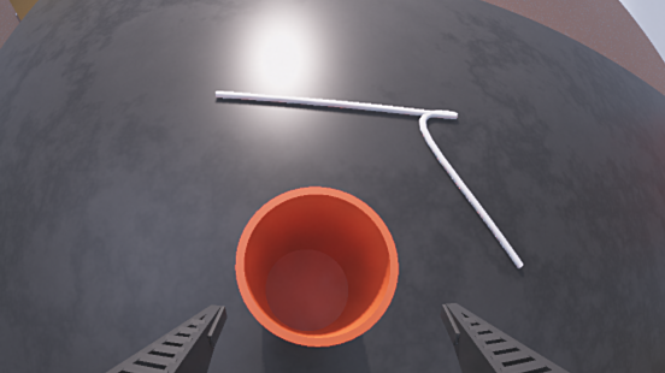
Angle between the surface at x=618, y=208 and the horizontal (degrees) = 0
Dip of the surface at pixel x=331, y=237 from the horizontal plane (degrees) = 89
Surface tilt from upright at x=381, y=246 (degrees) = 1
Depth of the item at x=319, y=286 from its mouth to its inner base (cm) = 12.0
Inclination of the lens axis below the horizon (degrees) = 64
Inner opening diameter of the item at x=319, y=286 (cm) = 7.5
